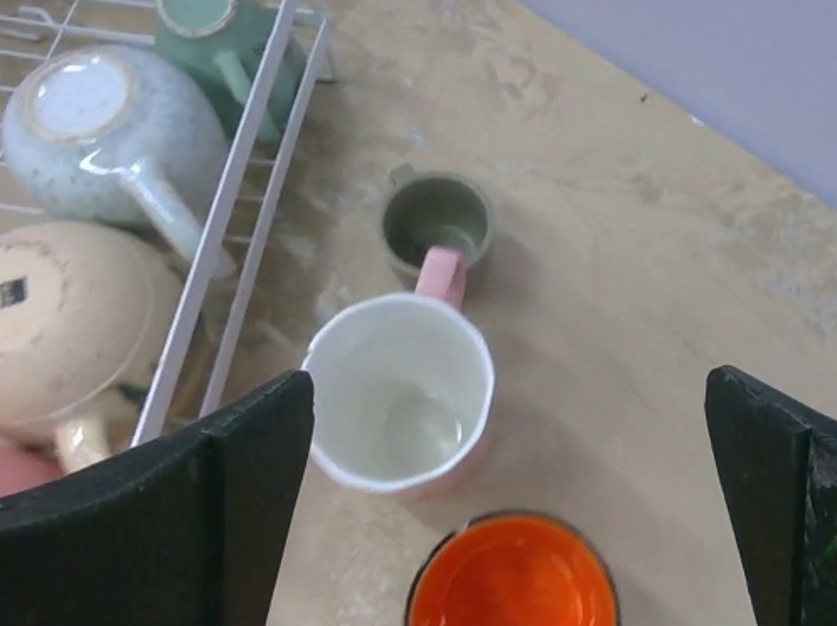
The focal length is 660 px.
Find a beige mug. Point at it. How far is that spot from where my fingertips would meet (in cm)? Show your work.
Where the fingertips would meet: pixel (508, 380), depth ≈ 15.0 cm
Beige mug: pixel (69, 302), depth ≈ 25.9 cm
Forward = object depth - fingertip depth = 25.9 - 15.0 = 10.9 cm
Right of the fingertips ≈ -17.4 cm
Down from the fingertips ≈ -1.9 cm
Total distance = √(forward² + right² + down²) = √(10.9² + (-17.4)² + (-1.9)²) = 20.6 cm
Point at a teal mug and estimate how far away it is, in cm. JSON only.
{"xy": [211, 27], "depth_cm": 34.9}
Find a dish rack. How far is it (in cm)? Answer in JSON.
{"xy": [32, 24], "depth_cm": 47.6}
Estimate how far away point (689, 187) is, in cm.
44.2
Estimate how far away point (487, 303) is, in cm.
40.8
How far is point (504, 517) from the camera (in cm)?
28.2
